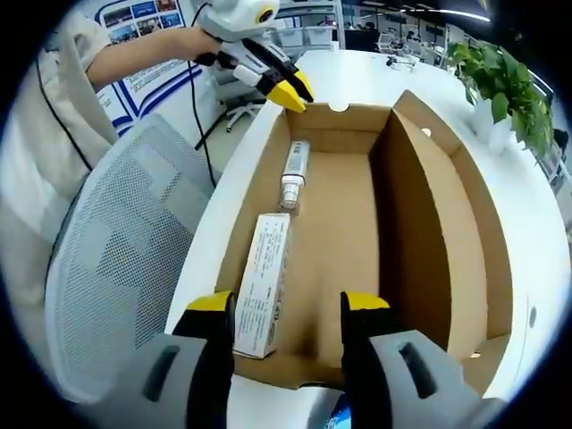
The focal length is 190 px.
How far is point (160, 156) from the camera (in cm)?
22.3
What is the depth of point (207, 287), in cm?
19.8
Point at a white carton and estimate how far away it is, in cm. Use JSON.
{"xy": [256, 316], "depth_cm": 11.6}
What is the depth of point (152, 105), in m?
1.06
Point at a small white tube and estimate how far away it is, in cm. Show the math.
Location: (297, 163)
Endpoints: (283, 174), (305, 178)
Size in the image = sqrt((305 - 283)**2 + (178 - 174)**2) = 22 px
Physical size ~ 2.8 cm
Depth = focal length * physical size / size in the image = 190 * 2.8 / 22 = 24.2 cm
